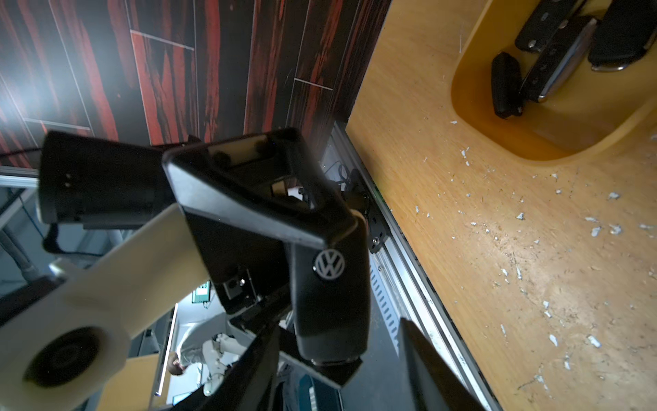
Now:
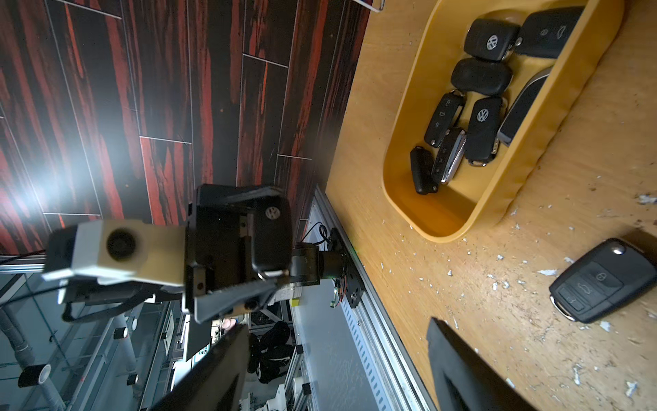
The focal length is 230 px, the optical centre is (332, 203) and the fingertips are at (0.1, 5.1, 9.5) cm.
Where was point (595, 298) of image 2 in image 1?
out of view
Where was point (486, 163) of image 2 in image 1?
[626, 64]
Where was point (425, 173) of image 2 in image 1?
[511, 89]
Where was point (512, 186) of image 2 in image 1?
out of view
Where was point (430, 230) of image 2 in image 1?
[524, 155]
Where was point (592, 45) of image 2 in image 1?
out of view
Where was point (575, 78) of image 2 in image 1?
out of view
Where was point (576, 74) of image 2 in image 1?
out of view
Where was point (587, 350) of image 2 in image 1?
out of view
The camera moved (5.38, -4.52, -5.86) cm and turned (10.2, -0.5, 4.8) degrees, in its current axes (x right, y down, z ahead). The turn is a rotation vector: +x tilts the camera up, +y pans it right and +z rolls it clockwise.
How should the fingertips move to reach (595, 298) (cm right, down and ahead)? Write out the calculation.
Same point in image 1: out of view, so can't triangulate
Depth by eye ≈ 16.7 cm
Right of the camera ≈ 19.2 cm
Down from the camera ≈ 6.5 cm
Offset = (right, down, depth) − fingertips = (19.2, 6.5, 16.7) − (0.1, 5.1, 9.5) = (19.1, 1.4, 7.2) cm
Is that point where the fingertips would close? no
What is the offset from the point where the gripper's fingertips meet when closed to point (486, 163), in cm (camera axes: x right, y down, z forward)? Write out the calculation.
Same point in image 1: (626, 64)
Lens distortion: small
Corrected for the turn = (626, 64) rotated by (-10.2, 0.5, -4.8) degrees = (594, 92)
Parallax in x = 594 − 486 = 108 px
Pixels from centre = 594 − 332 = 262 px
Depth = (focal length × move right − pixels from centre × move ahead) ÷ parallax = (230 × 5.38 − 262 × (-5.86)) ÷ 108 = (1237.4 − (-1535.32)) ÷ 108 = 2772.72 ÷ 108 = 25.7 cm
Right of the camera ≈ 17.2 cm
Down from the camera ≈ -4.2 cm
Offset = (right, down, depth) − fingertips = (17.2, -4.2, 25.7) − (0.1, 5.1, 9.5) = (17.1, -9.3, 16.2) cm
Is that point where the fingertips would close? no
